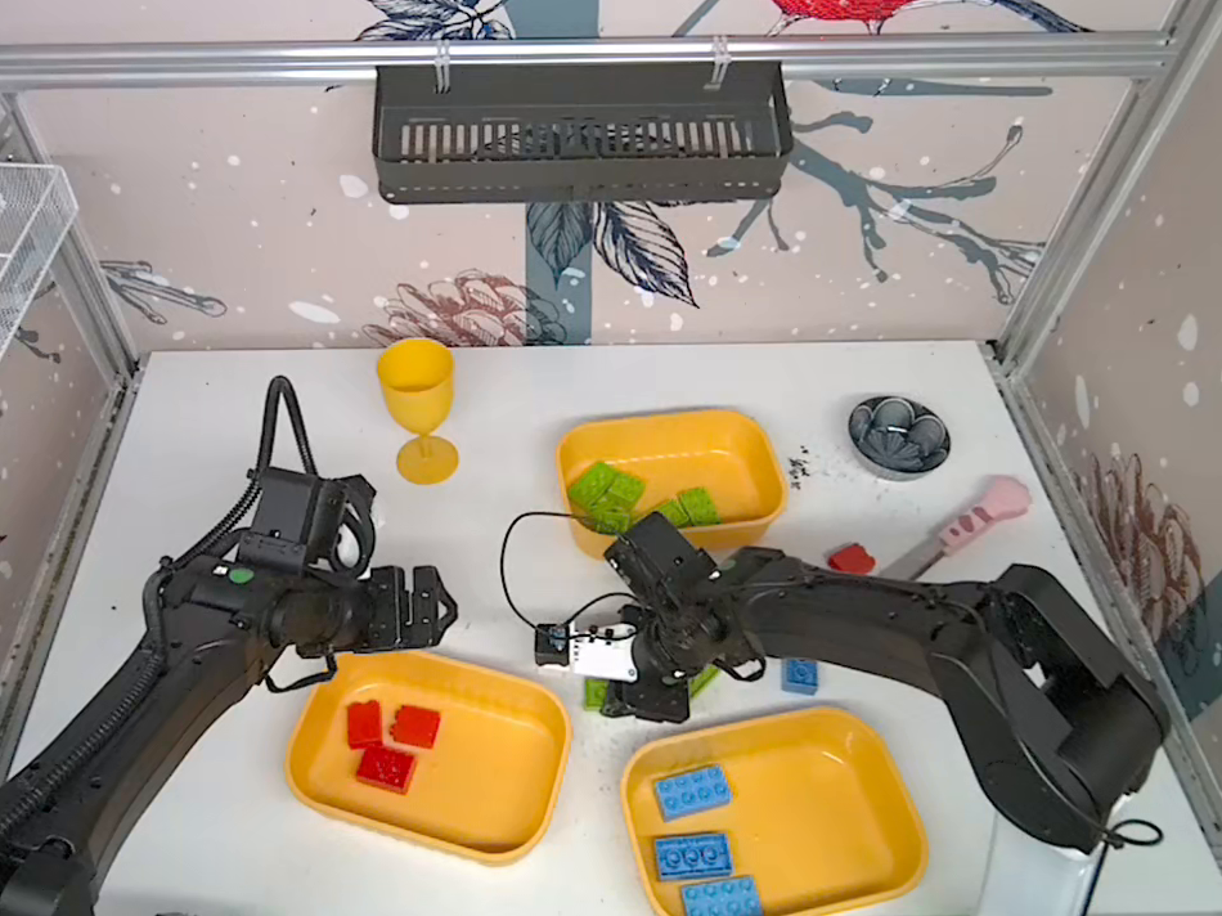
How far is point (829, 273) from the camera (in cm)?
122.3
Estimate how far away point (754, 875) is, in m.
0.82
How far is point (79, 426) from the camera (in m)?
1.21
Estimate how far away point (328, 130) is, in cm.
105.3
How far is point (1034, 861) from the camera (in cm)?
55.3
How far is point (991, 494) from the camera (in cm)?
108.3
